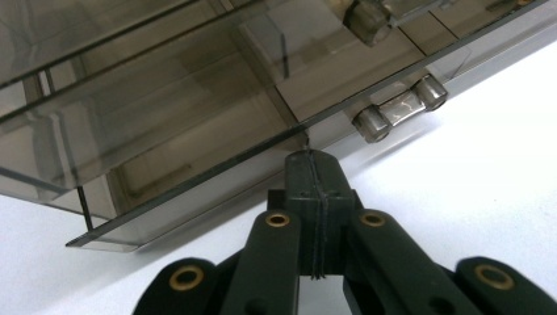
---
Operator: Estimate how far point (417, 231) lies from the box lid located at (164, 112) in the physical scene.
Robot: 97 mm.
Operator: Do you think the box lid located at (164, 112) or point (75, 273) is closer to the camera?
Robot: The box lid located at (164, 112).
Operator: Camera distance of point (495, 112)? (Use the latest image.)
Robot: 121 mm.
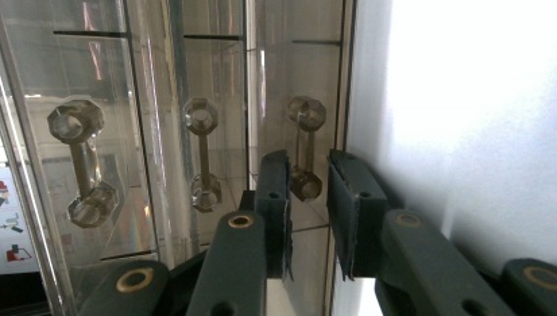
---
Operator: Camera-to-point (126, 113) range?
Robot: 76 mm.
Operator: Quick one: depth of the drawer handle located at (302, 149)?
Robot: 92 mm.
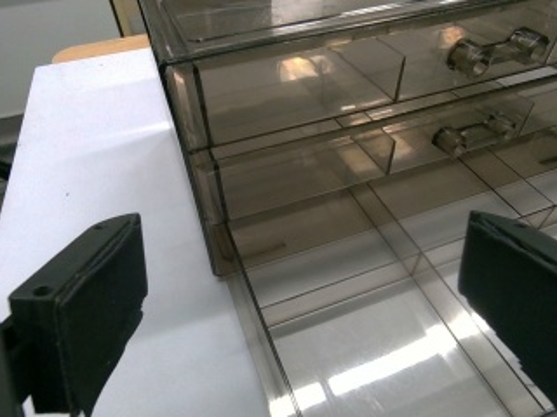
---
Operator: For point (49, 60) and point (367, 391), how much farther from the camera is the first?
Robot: 1009 mm.
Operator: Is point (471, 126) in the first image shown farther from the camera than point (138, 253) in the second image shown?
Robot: Yes.
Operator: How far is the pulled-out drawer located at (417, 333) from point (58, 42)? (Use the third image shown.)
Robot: 1349 mm.
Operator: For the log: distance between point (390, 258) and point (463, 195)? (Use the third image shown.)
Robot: 62 mm.
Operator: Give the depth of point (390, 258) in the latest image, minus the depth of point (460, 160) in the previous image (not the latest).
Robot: 116 mm.
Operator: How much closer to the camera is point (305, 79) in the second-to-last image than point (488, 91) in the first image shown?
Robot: 38 mm.
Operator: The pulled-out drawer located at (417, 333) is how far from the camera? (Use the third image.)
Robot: 157 mm.
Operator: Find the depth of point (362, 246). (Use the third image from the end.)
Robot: 63 mm.
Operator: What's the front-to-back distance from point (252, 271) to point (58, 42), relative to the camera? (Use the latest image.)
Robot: 954 mm.
